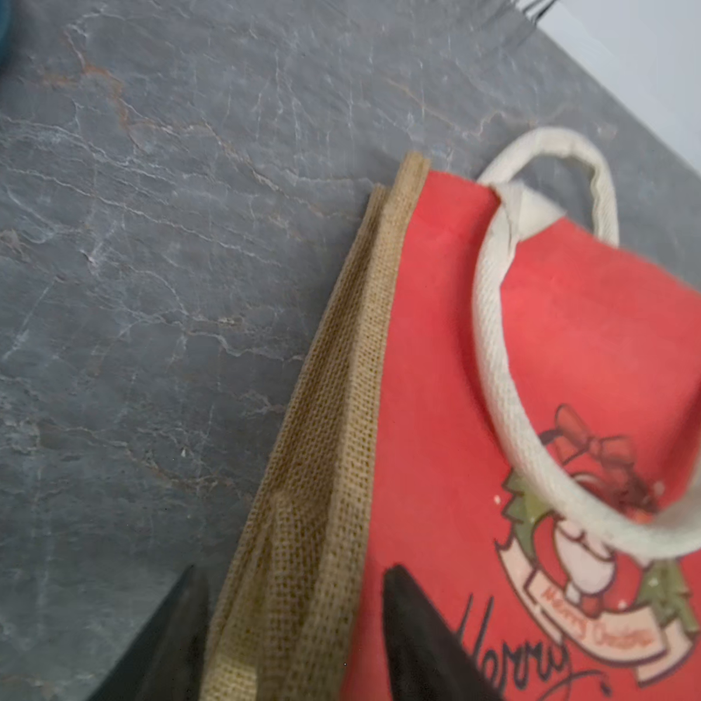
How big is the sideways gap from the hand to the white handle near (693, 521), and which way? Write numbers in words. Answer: right eighteen centimetres
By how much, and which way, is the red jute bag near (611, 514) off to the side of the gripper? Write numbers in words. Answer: right thirteen centimetres
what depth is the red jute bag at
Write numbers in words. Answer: seventeen centimetres
